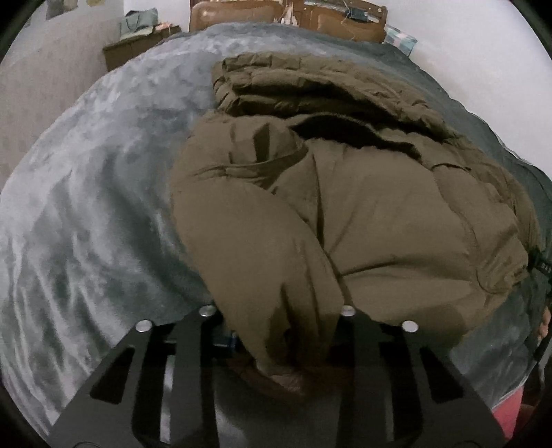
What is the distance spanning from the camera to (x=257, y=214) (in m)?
0.108

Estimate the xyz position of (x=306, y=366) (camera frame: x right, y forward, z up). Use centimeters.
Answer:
(1.4, 8.1, -6.4)

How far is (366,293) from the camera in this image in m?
0.111

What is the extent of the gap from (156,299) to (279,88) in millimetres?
250

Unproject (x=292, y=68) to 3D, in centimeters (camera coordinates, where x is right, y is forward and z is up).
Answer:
(2.3, 24.5, 22.7)

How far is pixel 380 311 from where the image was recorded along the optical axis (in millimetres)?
102

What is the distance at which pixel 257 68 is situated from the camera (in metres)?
0.234

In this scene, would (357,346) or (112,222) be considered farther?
(112,222)

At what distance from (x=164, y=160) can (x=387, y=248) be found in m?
0.236

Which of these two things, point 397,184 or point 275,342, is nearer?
point 275,342

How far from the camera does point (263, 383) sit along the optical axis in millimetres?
81

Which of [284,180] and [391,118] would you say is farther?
[391,118]

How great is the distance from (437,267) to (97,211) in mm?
291

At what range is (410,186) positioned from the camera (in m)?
0.137

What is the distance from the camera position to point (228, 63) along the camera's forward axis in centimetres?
23.6

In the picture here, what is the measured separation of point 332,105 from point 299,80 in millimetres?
55

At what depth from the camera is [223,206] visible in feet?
0.362

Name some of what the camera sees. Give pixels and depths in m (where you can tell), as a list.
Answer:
- brown headboard [241, 15]
- puffy olive-brown jacket [362, 206]: 0.133 m
- small nightstand [137, 45]
- grey plush blanket [86, 214]
